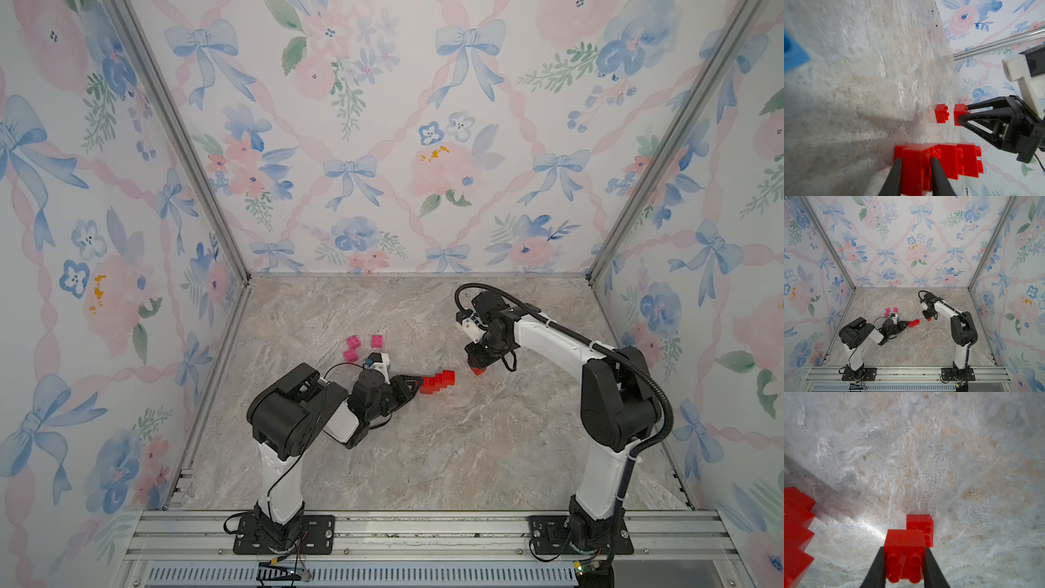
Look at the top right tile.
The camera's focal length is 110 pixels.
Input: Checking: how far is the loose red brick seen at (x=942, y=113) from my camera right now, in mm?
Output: 241 mm.
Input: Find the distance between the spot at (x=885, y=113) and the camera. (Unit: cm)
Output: 11.0 cm.
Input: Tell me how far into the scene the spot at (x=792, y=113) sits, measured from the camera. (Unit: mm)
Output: 55 mm.
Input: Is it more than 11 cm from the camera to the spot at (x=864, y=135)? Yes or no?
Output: No.
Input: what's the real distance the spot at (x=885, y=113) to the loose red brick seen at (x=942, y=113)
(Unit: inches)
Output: 6.3 in.
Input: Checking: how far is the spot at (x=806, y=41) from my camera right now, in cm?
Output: 6.4 cm.
